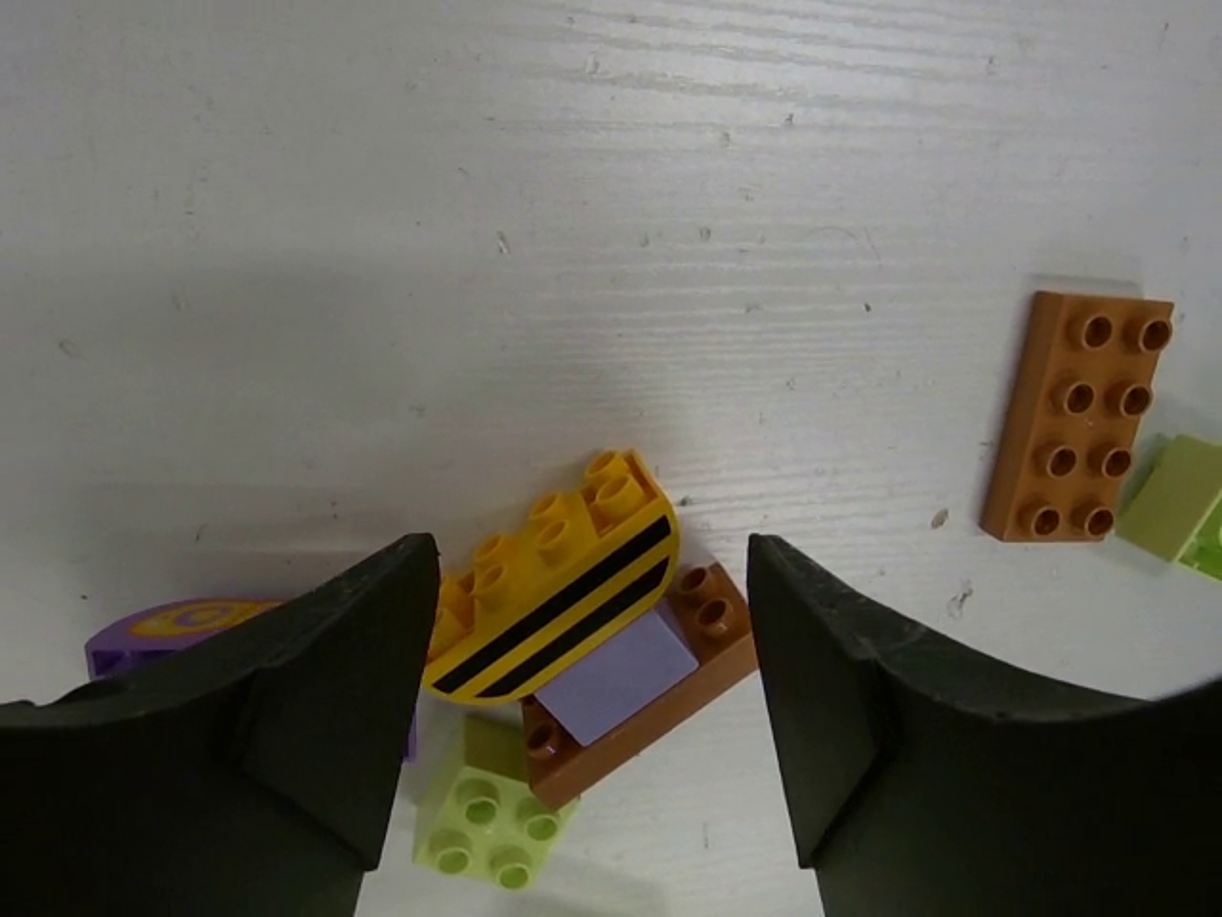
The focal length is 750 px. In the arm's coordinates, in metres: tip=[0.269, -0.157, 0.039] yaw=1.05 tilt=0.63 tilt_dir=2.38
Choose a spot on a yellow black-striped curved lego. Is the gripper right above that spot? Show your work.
Yellow black-striped curved lego: at (554, 593)
Going straight down, the gripper lands at: (587, 550)
Offset right in the image: about -0.007 m
Offset up in the image: about -0.008 m
Image right, in the arm's axes = (cos(yaw), sin(yaw)) = (cos(1.05), sin(1.05)) = (0.498, 0.867)
Image up, in the arm's axes = (-sin(yaw), cos(yaw)) = (-0.867, 0.498)
Move = offset right * image right + offset up * image up = -0.007 * (0.498, 0.867) + (-0.008) * (-0.867, 0.498) = (0.003, -0.010) m
Target = tip + move = (0.269, -0.157) + (0.003, -0.010) = (0.272, -0.167) m
Distance to move = sqrt(0.003^2 + (-0.010)^2) = 0.010 m
Lined up (within 0.02 m)? 0.010 < 0.02, so yes
